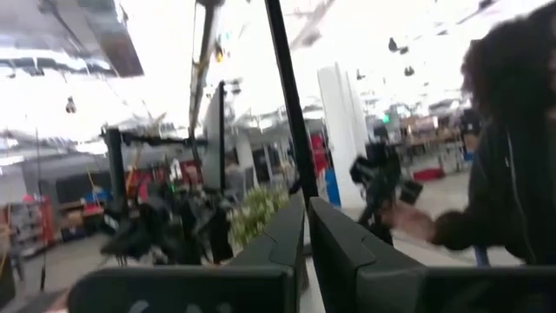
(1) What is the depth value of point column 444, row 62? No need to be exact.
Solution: approximately 3.9 meters
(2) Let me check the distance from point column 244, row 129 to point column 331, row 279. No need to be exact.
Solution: approximately 3.8 meters
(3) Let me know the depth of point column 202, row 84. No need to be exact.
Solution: approximately 3.6 meters
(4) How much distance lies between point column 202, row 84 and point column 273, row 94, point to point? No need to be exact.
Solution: approximately 0.9 meters
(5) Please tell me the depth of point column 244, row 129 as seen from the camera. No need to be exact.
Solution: approximately 3.8 meters
